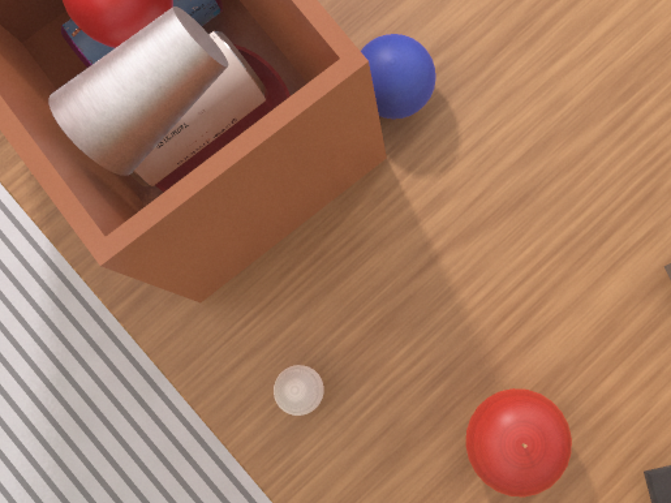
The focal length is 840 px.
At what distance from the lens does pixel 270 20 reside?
67.1 cm

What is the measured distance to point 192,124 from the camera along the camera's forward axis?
2.123 ft

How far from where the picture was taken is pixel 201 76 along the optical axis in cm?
57.0

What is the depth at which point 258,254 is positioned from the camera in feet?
2.35

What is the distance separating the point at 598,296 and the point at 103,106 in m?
0.41

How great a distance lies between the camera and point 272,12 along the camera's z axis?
628 millimetres

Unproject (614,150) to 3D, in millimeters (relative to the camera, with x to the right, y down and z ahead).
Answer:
(239, -87, 705)

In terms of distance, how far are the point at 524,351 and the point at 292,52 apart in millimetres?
309

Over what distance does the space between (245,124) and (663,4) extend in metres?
0.38

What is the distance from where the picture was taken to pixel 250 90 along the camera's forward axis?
2.140 ft

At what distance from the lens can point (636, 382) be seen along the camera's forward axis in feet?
2.21

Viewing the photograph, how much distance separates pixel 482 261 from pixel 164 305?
0.27 meters

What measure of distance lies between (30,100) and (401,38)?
28.3 cm

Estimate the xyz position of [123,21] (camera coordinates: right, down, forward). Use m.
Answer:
(-0.155, -0.168, 0.630)

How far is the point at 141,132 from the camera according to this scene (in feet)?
1.89

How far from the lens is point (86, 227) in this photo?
512 millimetres

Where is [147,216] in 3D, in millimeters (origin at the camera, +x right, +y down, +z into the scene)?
(-110, -20, 509)
